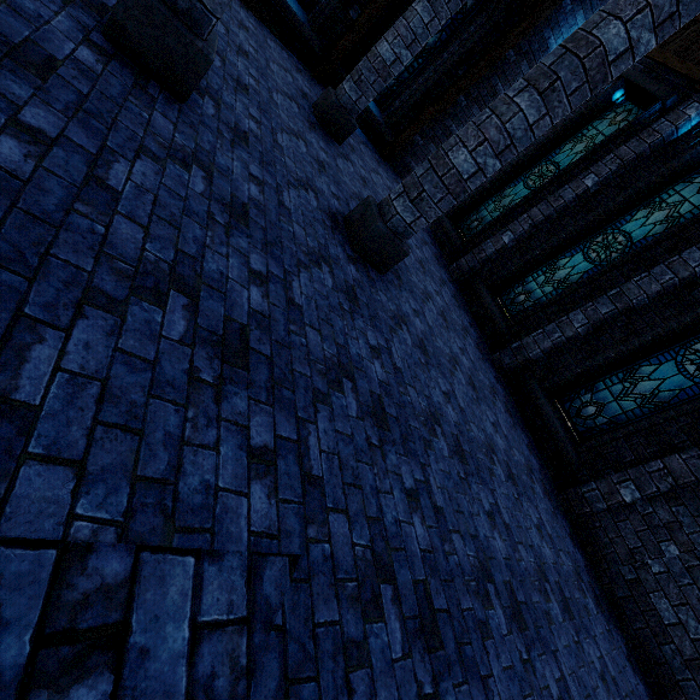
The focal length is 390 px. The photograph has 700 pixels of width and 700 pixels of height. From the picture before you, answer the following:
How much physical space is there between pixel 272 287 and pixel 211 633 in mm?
2278

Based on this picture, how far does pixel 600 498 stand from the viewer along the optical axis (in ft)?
20.6

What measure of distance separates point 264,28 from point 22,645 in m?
10.6

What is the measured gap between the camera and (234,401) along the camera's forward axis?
2134 mm

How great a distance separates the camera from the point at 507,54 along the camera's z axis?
1059 centimetres

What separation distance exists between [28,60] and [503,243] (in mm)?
9196

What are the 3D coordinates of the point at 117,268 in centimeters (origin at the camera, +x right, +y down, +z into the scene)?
(-122, -43, 199)

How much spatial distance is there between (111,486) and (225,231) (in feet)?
6.90

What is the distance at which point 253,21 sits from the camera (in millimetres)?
7849

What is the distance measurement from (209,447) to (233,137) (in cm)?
349

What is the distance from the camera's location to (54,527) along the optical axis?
1.24m

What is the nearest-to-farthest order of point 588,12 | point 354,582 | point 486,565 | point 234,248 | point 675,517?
point 354,582 → point 234,248 → point 486,565 → point 675,517 → point 588,12

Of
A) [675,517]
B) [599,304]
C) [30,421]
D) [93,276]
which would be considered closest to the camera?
[30,421]

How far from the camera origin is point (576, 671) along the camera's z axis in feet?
12.1

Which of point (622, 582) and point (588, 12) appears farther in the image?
point (588, 12)

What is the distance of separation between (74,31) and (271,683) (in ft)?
13.9

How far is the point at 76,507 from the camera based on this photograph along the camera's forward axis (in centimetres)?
131

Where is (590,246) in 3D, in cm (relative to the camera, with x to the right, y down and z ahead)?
(522, -225, 857)

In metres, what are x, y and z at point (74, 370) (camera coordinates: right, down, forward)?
(-1.14, 0.08, 1.55)

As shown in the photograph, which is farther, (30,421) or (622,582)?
(622,582)

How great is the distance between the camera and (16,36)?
2.31 m

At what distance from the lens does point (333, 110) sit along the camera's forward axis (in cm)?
738

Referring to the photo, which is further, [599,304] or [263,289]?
[599,304]
